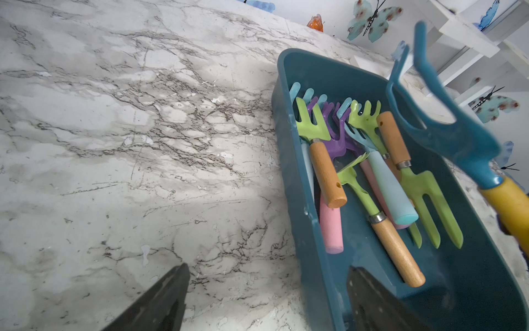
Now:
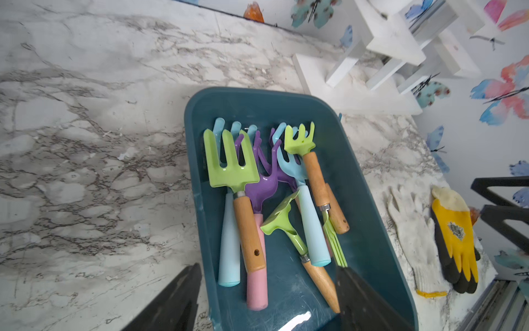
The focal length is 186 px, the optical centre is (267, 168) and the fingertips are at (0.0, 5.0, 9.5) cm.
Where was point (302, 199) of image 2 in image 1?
[374, 160]
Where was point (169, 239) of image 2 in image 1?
[248, 171]
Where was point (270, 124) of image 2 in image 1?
[335, 102]
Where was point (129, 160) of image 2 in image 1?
[219, 104]
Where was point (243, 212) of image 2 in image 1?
[322, 152]
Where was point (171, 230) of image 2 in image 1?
[250, 165]
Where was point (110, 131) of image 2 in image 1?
[207, 81]
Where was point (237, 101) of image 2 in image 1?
[313, 70]
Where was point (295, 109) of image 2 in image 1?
[362, 88]
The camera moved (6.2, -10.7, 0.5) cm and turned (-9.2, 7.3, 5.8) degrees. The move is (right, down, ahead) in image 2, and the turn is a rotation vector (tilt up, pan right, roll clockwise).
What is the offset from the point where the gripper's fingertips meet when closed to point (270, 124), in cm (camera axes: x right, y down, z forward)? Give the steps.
In image 1: (335, 102)
Lens distortion: small
With the camera's turn undone = (335, 102) rotated by (9.2, -7.3, -5.8) degrees = (305, 63)
Disparity in y = 63 - 124 = -61 px
Pixels from centre = 63 - 168 = -105 px
Depth = (focal length * move down - pixels from centre * move ahead) / disparity = (186 * (-10.7) - (-105) * 0.5) / (-61) = (-1990.2 - (-52.5)) / (-61) = -1937.7 / (-61) = 31.8 cm
Right of the camera ≈ 0.7 cm
Down from the camera ≈ -7.1 cm
From the fingertips = (right, down, depth) - fingertips = (0.7, -7.1, 31.8) - (0.0, 5.0, 9.5) = (0.7, -12.1, 22.3) cm
Between the fingers? no
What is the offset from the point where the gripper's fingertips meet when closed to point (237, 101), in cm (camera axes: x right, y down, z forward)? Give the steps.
In image 1: (313, 70)
Lens distortion: small
With the camera's turn undone = (313, 70) rotated by (9.2, -7.3, -5.8) degrees = (280, 27)
Disparity in y = 27 - 101 = -74 px
Pixels from centre = 27 - 168 = -141 px
Depth = (focal length * move down - pixels from centre * move ahead) / disparity = (186 * (-10.7) - (-141) * 0.5) / (-74) = (-1990.2 - (-70.5)) / (-74) = -1919.7 / (-74) = 25.9 cm
Right of the camera ≈ -4.2 cm
Down from the camera ≈ -8.9 cm
From the fingertips = (right, down, depth) - fingertips = (-4.2, -8.9, 25.9) - (0.0, 5.0, 9.5) = (-4.2, -13.9, 16.4) cm
Between the fingers? no
